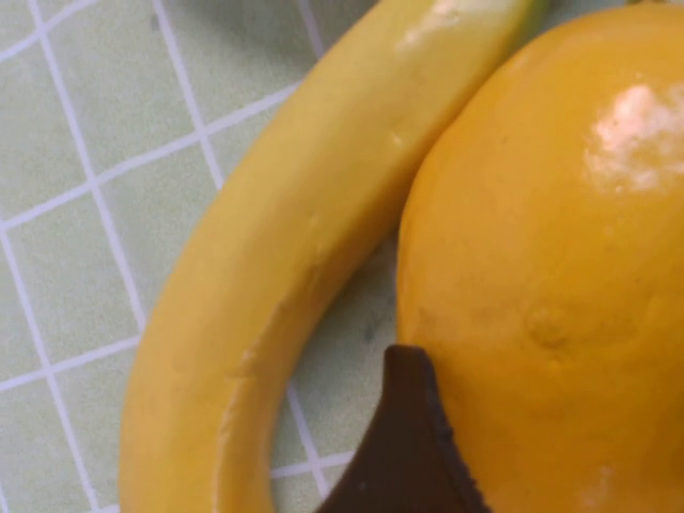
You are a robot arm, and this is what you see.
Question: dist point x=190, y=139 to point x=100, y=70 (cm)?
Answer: 4.1cm

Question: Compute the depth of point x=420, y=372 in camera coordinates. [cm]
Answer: 10.1cm

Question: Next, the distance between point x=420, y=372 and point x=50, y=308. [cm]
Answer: 17.8cm

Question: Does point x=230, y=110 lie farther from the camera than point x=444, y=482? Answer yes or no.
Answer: yes

